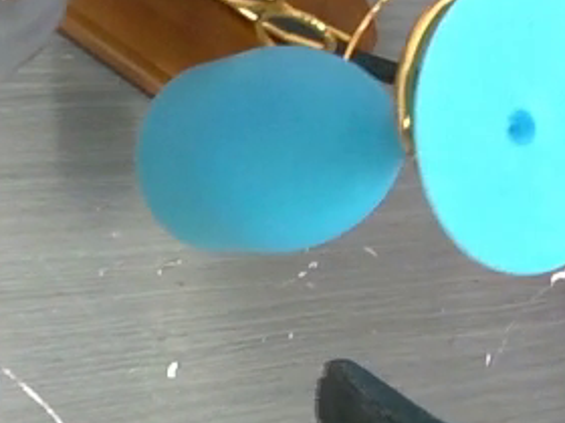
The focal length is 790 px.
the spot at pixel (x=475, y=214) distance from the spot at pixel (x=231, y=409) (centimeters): 30.1
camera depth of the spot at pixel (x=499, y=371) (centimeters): 56.8
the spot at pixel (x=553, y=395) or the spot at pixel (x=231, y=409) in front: spot at pixel (x=231, y=409)
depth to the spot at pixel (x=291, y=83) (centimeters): 27.0
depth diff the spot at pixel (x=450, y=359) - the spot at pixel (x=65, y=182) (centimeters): 13.1
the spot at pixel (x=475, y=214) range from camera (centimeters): 19.8
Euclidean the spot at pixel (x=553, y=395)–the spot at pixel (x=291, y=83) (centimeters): 41.6
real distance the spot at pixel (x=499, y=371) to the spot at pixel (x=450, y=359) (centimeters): 4.4
